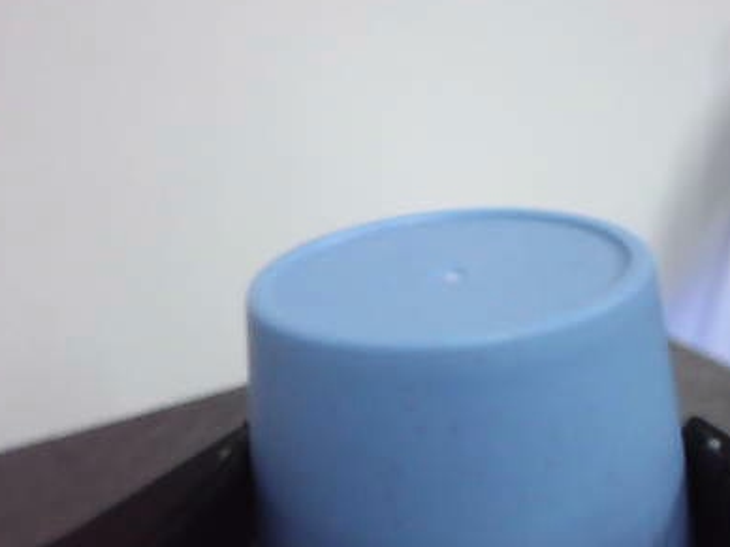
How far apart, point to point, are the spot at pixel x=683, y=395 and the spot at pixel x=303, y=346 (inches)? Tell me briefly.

28.0 inches or so.

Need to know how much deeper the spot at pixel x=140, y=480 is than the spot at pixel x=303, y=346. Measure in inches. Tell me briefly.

My estimate is 19.7 inches.

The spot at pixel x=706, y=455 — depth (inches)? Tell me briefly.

Roughly 4.4 inches.

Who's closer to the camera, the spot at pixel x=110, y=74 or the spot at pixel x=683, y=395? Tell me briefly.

The spot at pixel x=110, y=74 is nearer.

